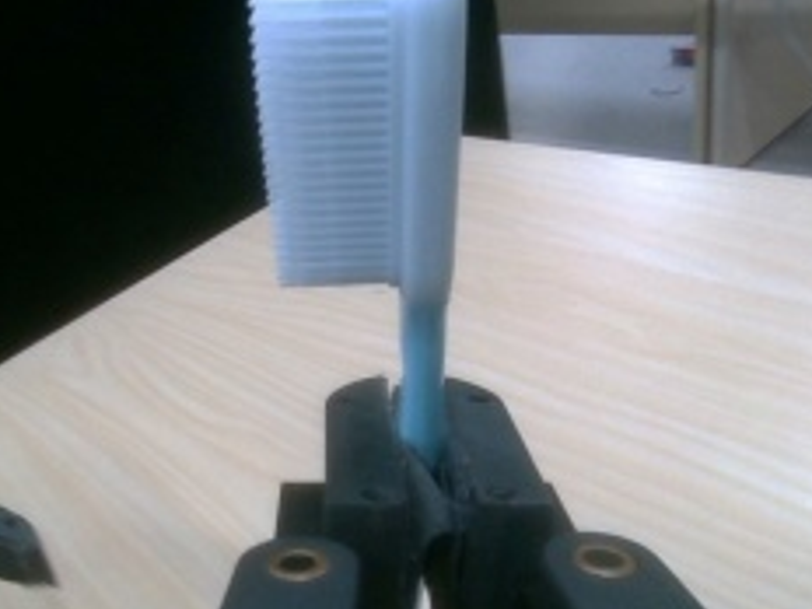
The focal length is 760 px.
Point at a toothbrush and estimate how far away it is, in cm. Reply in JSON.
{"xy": [358, 29], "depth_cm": 7.3}
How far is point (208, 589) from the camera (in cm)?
30.7
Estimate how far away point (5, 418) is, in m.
0.456
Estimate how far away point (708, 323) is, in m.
0.354
